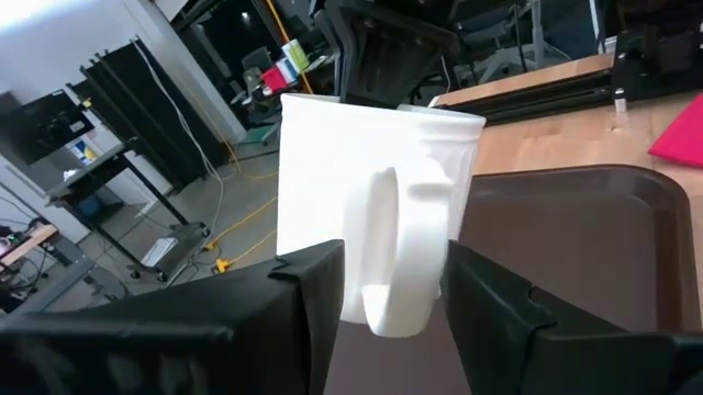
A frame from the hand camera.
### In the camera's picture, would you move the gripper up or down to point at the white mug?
The answer is up.

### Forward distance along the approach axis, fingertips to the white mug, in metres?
That'd be 0.028 m.

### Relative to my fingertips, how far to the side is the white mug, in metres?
Best guess: 0.002 m to the left.

